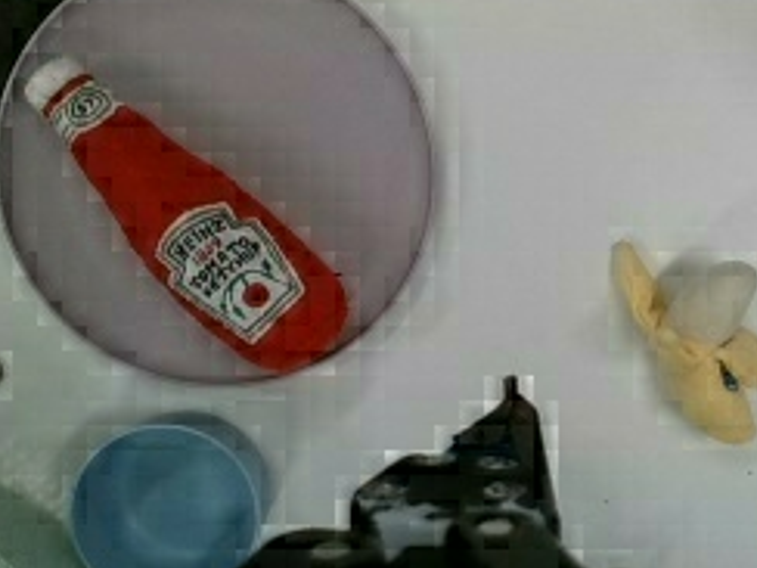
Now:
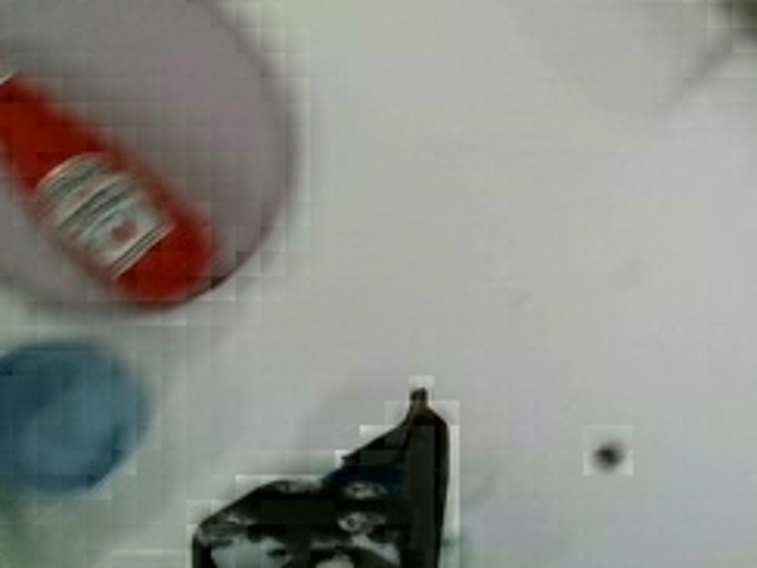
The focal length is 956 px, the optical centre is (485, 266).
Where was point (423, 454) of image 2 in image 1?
on the gripper
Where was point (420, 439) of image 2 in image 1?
on the gripper
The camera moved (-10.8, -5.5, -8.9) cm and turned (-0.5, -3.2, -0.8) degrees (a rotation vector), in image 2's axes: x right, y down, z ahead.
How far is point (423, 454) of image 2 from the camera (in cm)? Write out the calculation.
Match in image 1: it moves with the camera, so can't triangulate
Estimated depth ≈ 13.7 cm
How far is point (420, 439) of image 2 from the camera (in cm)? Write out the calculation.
Match in image 1: it moves with the camera, so can't triangulate
Estimated depth ≈ 14.2 cm
